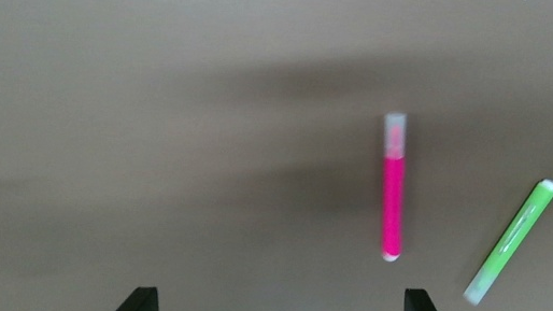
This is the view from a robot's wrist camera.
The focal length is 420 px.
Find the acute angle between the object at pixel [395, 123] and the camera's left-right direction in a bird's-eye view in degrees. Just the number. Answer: 87
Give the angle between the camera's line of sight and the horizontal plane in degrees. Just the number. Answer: 70
